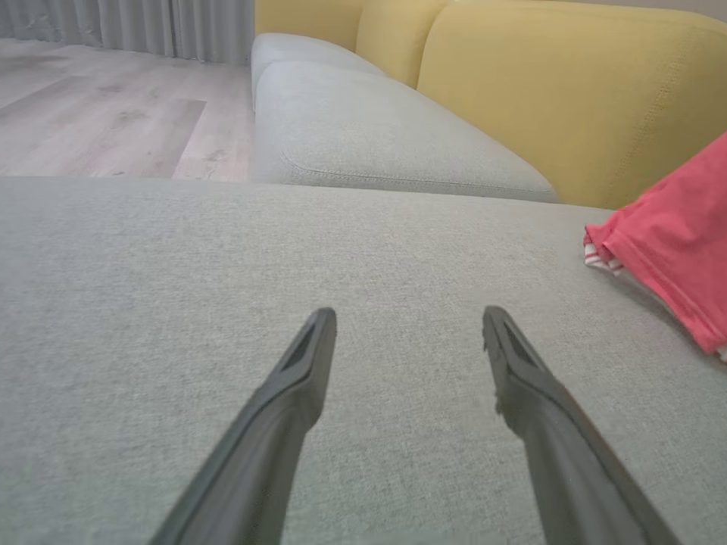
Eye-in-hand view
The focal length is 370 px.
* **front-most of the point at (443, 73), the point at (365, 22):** point at (443, 73)
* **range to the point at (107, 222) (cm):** 28
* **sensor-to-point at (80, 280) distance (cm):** 22
